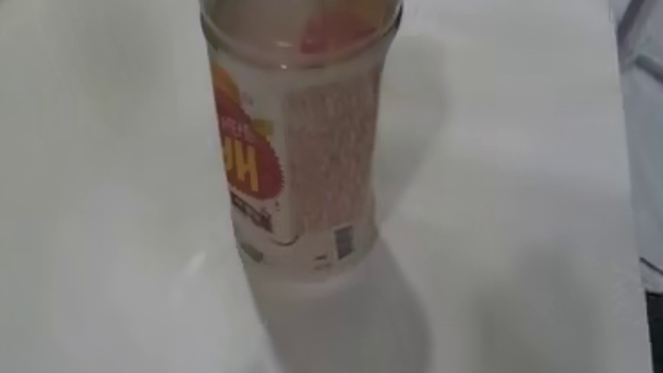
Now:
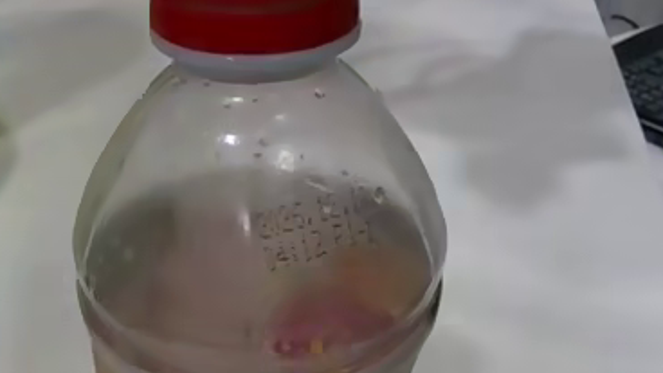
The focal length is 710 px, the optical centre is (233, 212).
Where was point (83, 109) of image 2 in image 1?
out of view
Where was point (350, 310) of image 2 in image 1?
[354, 25]
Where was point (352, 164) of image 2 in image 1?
out of view
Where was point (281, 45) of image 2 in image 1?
out of view
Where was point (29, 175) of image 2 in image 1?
out of view
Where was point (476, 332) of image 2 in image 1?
[438, 35]
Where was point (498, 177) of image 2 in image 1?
out of view
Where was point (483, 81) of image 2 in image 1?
out of view
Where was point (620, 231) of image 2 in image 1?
out of view
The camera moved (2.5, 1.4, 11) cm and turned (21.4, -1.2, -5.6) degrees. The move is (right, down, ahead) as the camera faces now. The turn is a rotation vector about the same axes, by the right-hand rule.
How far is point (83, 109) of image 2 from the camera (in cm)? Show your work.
Match in image 1: out of view, so can't triangulate
Depth ~ 51.8 cm
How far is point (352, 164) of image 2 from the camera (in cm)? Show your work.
Match in image 1: out of view, so can't triangulate
Depth ~ 10.7 cm
